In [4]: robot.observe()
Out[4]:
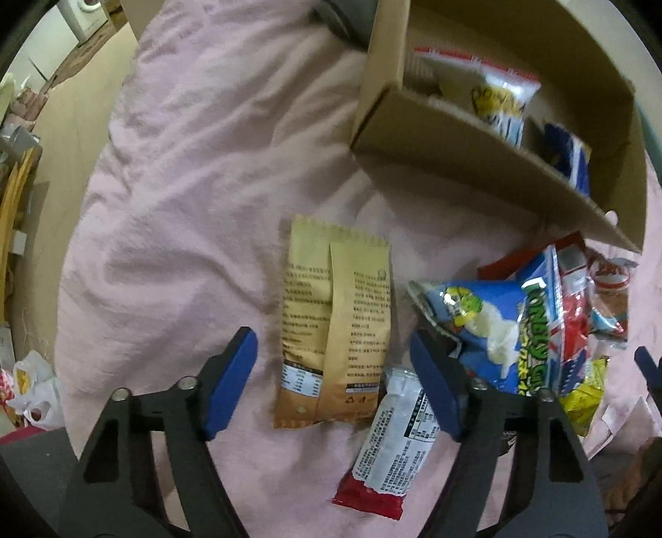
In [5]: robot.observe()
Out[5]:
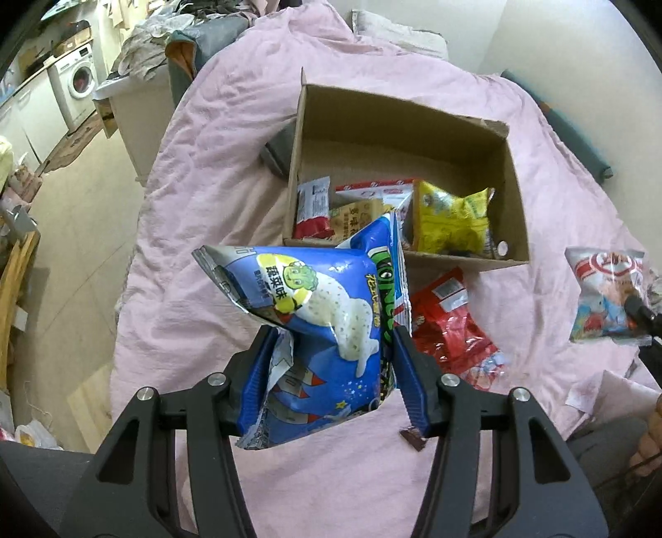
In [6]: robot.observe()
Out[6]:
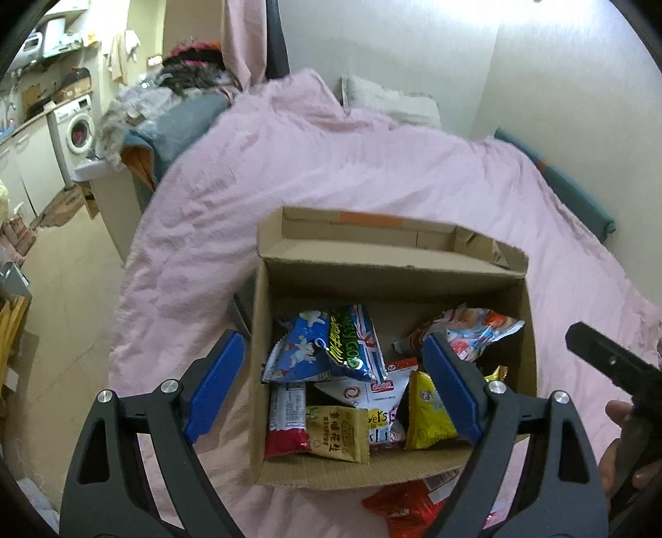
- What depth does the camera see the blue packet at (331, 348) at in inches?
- 8.2 in
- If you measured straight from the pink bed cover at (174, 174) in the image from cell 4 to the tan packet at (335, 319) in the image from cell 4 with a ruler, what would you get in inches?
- 4.7 in
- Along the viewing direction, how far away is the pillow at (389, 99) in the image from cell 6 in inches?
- 48.1 in
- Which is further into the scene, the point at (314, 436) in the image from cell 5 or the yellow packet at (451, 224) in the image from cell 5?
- The yellow packet at (451, 224) in the image from cell 5
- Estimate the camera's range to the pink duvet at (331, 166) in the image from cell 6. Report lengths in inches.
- 25.8 in
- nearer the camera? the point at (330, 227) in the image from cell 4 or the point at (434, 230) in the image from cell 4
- The point at (330, 227) in the image from cell 4
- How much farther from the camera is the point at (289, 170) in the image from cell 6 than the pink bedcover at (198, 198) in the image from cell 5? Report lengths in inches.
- 9.5 in
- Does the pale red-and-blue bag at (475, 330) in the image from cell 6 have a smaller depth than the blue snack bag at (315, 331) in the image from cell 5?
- No
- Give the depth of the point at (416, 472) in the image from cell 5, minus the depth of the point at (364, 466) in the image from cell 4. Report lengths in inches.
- 3.0 in
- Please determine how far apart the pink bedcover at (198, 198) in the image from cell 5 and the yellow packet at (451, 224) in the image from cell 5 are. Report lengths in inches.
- 12.4 in
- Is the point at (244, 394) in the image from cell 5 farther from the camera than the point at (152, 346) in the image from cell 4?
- No
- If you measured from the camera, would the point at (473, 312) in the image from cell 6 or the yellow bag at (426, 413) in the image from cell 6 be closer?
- The yellow bag at (426, 413) in the image from cell 6
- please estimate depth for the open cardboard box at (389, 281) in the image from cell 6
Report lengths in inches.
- 9.3 in
